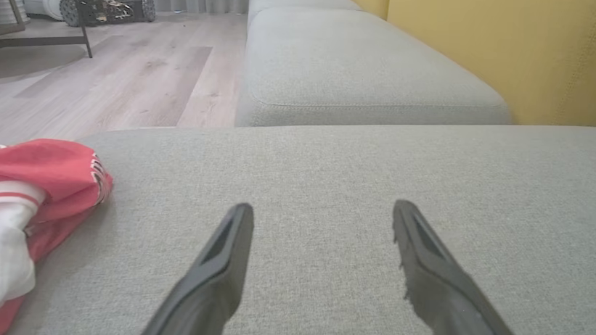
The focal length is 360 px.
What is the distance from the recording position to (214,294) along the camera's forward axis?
0.249ft

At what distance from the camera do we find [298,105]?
657 millimetres

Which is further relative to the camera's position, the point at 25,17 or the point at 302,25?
the point at 25,17

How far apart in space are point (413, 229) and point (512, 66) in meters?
0.847

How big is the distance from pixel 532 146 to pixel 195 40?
244.6cm

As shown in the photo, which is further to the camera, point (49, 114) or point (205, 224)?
point (49, 114)

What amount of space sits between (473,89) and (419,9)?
2.157ft

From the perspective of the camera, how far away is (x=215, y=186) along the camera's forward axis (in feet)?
1.128

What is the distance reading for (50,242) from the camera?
0.901ft

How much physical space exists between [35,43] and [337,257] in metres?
2.496

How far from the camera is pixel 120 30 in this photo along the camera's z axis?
2721 mm

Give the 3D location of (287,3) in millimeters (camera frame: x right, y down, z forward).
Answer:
(-47, -787, 1737)

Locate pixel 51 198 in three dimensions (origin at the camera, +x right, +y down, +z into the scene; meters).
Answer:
(-0.181, 0.023, 0.267)

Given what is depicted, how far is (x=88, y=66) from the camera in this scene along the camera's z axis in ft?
6.335

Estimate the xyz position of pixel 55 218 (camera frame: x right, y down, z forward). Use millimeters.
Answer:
(-181, 38, 271)

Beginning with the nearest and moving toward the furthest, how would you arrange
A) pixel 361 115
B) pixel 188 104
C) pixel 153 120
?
pixel 361 115 → pixel 153 120 → pixel 188 104

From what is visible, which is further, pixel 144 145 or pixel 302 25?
pixel 302 25

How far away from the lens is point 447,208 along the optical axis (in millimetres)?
309

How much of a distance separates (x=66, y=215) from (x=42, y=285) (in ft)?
0.172

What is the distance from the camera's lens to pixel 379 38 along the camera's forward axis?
3.343 feet

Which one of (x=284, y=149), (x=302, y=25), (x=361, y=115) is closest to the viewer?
(x=284, y=149)

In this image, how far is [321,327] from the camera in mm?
216

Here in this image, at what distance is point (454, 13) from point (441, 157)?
32.04 inches
